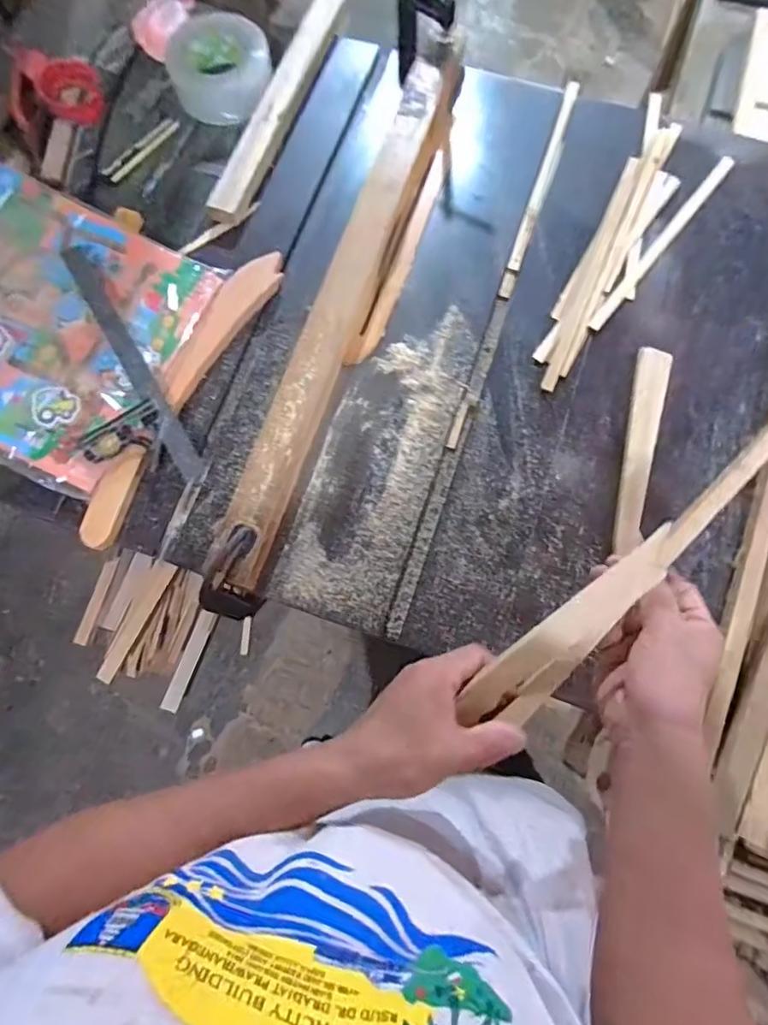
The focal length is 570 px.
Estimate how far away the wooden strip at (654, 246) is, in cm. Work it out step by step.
Edge pixels: (731, 157), (590, 331)
Physical size ≈ 27.6 cm
Size in pixels = √((731 − 590)² + (331 − 157)²) = 224 px
Depth = focal length × physical size ÷ size in pixels = 570 × 27.6 ÷ 224 = 70.2 cm
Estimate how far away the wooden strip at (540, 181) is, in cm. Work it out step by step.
Edge pixels: (576, 82), (503, 301)
Physical size ≈ 29.7 cm
Size in pixels = √((576 − 503)² + (301 − 82)²) = 231 px
Depth = focal length × physical size ÷ size in pixels = 570 × 29.7 ÷ 231 = 73.3 cm
